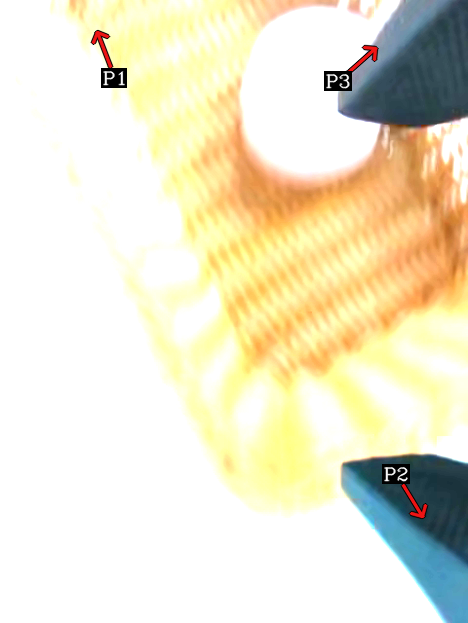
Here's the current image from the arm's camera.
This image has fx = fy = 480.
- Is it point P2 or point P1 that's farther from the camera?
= point P1
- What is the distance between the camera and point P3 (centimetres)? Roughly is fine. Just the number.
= 10
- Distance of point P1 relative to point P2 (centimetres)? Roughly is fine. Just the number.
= 28
